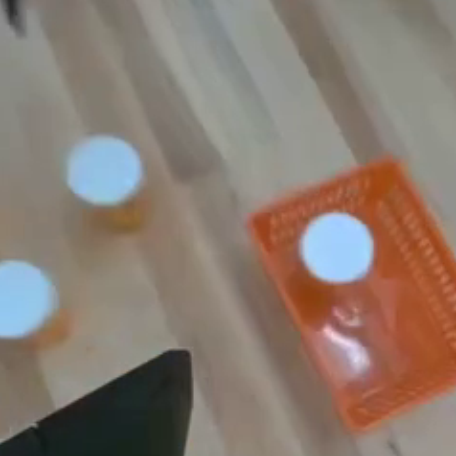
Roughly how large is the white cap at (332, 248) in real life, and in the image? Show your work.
Real span ≈ 4.4 cm
Opposite edges: (301, 248), (372, 248)
Span in the image = 372 - 301 = 71 px
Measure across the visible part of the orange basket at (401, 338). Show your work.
Real span ≈ 11.6 cm
Opposite edges: (298, 329), (450, 250)
Span in the image = √((450 - 298)² + (329 - 250)²) = 171 px
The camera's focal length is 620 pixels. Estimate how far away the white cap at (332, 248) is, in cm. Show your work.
Depth = focal length × real span / span in the image = 620 × 4.4 / 71 = 38.4 cm
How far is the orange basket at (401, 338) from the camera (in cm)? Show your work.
Depth = focal length × real span / span in the image = 620 × 11.6 / 171 = 42.1 cm
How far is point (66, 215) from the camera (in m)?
0.438
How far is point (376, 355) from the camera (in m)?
0.434
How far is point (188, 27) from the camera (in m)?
0.493
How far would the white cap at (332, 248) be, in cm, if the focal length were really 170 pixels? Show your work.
Depth = focal length × real span / span in the image = 170 × 4.4 / 71 = 10.5 cm
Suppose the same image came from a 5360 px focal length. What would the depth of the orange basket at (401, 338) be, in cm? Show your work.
Depth = focal length × real span / span in the image = 5360 × 11.6 / 171 = 363.6 cm
